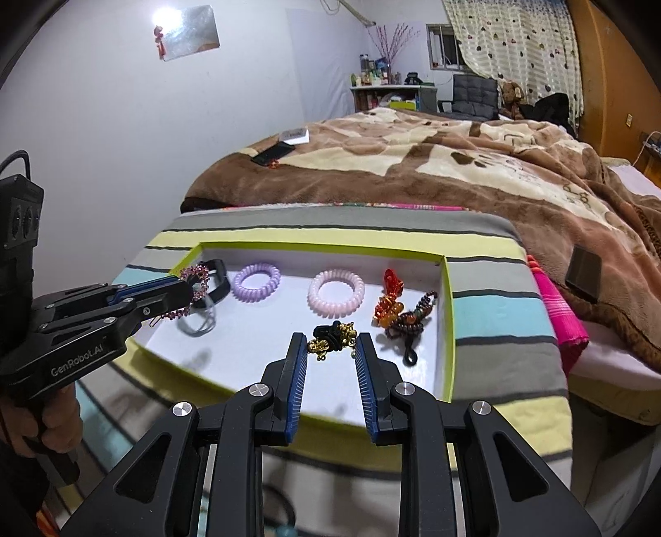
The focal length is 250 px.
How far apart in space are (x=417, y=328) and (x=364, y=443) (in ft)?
0.284

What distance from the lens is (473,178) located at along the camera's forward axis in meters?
0.533

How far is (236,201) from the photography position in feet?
2.190

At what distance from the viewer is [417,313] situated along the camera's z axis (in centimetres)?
17.4

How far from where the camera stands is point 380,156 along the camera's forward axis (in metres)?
0.688

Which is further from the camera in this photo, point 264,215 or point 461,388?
point 264,215

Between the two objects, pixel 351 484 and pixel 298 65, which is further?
pixel 298 65

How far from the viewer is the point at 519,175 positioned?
522 mm

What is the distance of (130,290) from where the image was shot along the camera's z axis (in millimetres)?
130

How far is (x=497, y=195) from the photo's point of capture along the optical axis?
47.0 centimetres

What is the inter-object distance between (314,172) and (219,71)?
4.189 ft

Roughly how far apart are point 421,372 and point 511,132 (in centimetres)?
123.4

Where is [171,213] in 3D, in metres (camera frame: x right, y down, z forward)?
(-0.969, -0.392, 1.315)

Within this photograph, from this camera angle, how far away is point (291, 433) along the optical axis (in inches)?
2.51

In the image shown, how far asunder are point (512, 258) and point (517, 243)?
4.2cm

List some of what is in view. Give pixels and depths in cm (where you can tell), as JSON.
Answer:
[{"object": "pink coil tie", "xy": [336, 292]}, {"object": "striped cushion", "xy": [496, 306], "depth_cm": 18.9}, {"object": "black-gold ornament", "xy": [333, 337], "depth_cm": 12.4}, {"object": "lilac coil tie", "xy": [256, 282]}]

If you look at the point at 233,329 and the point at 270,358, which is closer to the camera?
the point at 270,358

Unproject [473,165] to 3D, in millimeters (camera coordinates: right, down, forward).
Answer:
(398, -309, 570)
